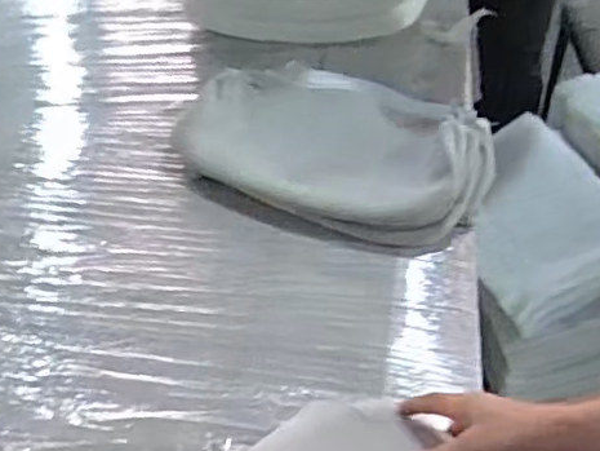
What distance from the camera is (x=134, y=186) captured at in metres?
1.099

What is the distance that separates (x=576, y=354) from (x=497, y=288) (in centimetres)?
18.1

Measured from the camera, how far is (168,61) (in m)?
1.330

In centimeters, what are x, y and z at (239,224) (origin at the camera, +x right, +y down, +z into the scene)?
(-8.2, -0.2, 99.9)

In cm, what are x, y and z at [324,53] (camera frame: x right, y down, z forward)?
(4.3, -30.2, 130.2)

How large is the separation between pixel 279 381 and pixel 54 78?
2.689ft

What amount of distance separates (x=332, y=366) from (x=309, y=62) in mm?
611

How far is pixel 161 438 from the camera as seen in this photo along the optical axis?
781mm

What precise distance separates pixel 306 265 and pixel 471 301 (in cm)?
21.0

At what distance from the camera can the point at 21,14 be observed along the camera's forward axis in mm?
1572

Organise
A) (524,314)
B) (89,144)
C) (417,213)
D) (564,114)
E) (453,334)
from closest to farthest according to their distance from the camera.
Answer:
1. (453,334)
2. (417,213)
3. (89,144)
4. (524,314)
5. (564,114)

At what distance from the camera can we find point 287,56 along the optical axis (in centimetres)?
129.9

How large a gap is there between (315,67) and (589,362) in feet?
2.329

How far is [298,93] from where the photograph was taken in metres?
1.188

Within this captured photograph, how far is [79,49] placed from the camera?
1429 mm

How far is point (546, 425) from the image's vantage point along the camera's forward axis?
598 millimetres

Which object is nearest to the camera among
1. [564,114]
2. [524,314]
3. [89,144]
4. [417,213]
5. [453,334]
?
[453,334]

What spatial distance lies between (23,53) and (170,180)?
0.572m

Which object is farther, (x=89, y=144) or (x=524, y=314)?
(x=524, y=314)

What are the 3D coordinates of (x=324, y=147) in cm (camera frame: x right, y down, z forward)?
(3.5, -11.2, 106.7)

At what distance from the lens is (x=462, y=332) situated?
0.869m

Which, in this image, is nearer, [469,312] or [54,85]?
[469,312]

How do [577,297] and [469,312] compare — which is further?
[577,297]
